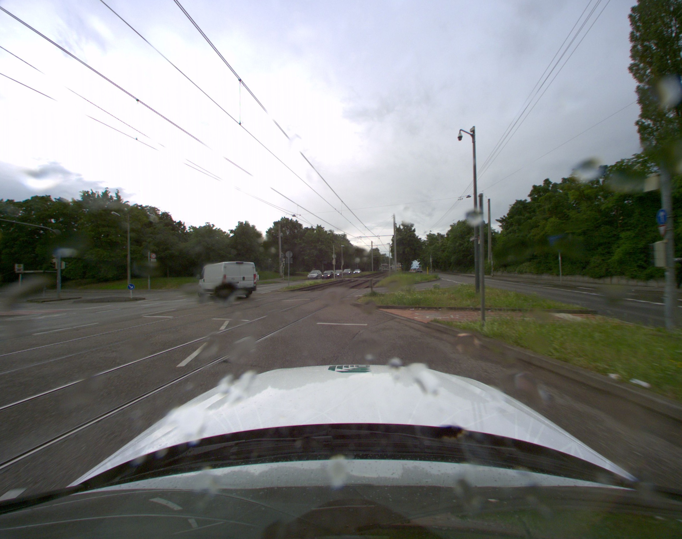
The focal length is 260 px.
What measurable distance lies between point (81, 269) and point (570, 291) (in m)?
54.0

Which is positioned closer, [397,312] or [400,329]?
[400,329]

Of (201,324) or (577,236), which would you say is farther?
(577,236)

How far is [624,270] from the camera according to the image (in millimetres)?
17713

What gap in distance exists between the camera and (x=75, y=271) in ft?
117

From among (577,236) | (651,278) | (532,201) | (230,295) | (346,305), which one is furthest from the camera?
(532,201)

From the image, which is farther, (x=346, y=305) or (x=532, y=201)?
(x=532, y=201)

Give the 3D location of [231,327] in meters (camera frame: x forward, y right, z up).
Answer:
(7.31, -3.28, -1.67)

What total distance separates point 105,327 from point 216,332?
12.9ft

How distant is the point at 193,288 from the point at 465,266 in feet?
166

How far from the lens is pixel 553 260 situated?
24.8 m

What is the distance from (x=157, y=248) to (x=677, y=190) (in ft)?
169

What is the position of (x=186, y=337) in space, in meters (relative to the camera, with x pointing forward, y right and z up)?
(6.32, -3.93, -1.69)

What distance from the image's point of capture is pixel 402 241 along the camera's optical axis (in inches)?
2051

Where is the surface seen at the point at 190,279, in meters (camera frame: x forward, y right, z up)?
(35.77, -21.71, -1.57)

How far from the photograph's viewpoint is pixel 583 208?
1980cm

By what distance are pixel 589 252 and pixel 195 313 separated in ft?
91.4

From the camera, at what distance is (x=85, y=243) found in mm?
35709

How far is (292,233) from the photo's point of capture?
187 ft

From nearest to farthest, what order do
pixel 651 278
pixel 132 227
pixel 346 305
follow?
1. pixel 346 305
2. pixel 651 278
3. pixel 132 227

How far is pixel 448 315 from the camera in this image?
776 cm

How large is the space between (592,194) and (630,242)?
678 cm

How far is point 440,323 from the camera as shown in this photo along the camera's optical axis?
628 centimetres
